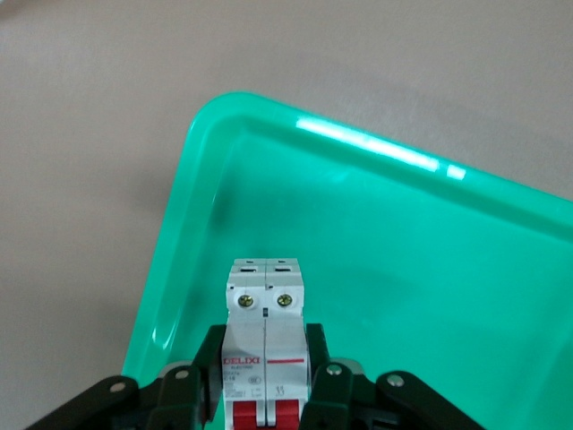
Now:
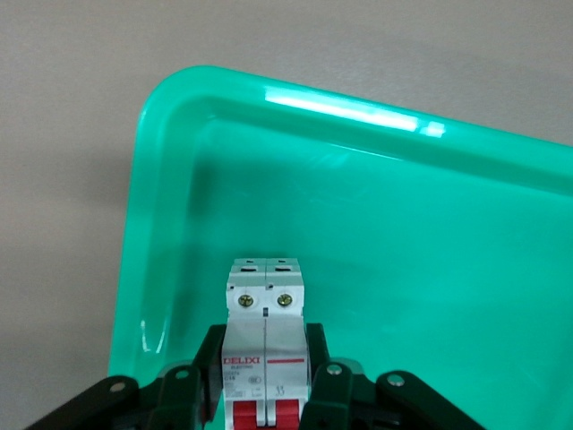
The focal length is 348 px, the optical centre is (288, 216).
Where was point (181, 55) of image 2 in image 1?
[227, 81]
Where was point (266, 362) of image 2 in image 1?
moved
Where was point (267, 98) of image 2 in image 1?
[289, 122]
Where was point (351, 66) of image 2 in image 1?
[359, 103]
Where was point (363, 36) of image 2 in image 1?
[370, 81]
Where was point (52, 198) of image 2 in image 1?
[112, 181]
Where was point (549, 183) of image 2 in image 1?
[514, 214]
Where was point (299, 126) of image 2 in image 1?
[311, 146]
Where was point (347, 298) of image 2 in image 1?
[337, 293]
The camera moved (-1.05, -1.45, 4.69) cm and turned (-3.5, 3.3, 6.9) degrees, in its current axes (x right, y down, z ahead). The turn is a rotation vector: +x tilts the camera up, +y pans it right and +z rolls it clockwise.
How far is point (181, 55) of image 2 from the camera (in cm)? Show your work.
Match in image 1: (227, 81)
Lens distortion: small
Without the rotation = (227, 81) rotated by (3.5, -3.3, -6.9) degrees = (186, 64)
Disparity in y = 64 - 55 = 9 px, too small to triangulate
Depth ~ 19.5 cm
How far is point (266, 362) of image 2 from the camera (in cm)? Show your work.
Match in image 1: it moved, so can't triangulate
Depth ~ 14.0 cm
